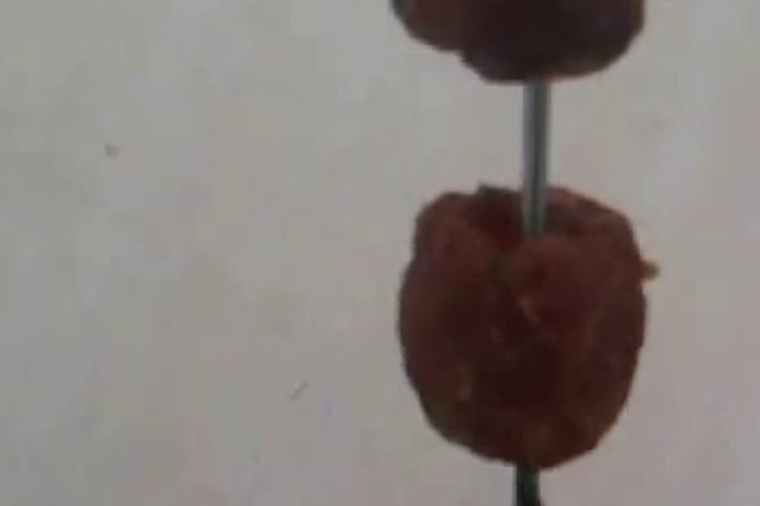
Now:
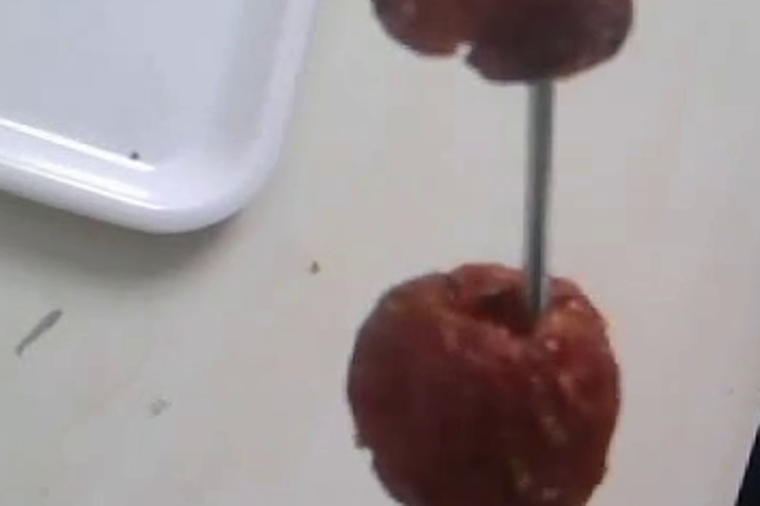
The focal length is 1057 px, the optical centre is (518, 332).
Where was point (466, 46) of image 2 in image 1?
moved
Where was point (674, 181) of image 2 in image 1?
out of view
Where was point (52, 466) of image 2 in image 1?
out of view
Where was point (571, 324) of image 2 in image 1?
moved
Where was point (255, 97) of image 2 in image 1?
out of view
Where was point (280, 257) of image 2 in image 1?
out of view
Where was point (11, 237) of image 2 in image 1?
out of view
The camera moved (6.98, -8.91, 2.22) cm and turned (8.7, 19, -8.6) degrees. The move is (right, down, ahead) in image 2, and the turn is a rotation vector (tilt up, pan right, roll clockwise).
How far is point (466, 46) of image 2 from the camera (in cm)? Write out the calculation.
Same point in image 1: it moved, so can't triangulate
Estimated depth ~ 9.7 cm
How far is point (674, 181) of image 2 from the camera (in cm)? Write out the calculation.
Same point in image 1: out of view, so can't triangulate
Estimated depth ~ 35.8 cm
